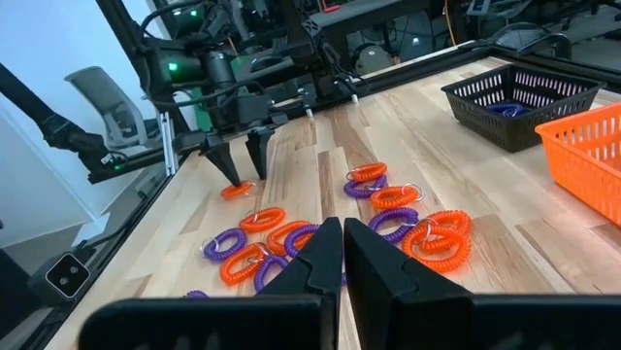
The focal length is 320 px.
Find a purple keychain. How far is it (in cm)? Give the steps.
Pixel: (210, 248)
Edges: (204, 256), (245, 233)
Apparent size = sqrt((245 - 204)^2 + (256 - 233)^2) = 47 px
Physical size ≈ 5.4 cm
Distance = focal length * physical size / apparent size = 320 * 5.4 / 47 = 36.8 cm
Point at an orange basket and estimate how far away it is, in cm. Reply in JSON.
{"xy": [580, 137], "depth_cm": 29.4}
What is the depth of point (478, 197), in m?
0.321
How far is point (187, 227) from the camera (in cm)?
45.5
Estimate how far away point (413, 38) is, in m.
2.762
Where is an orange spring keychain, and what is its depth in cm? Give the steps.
Pixel: (259, 222)
Edges: (240, 227), (284, 212)
Apparent size = sqrt((284 - 240)^2 + (227 - 212)^2) = 46 px
Physical size ≈ 6.0 cm
Distance = focal length * physical size / apparent size = 320 * 6.0 / 46 = 41.7 cm
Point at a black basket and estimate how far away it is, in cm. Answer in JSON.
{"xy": [553, 88], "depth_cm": 38.9}
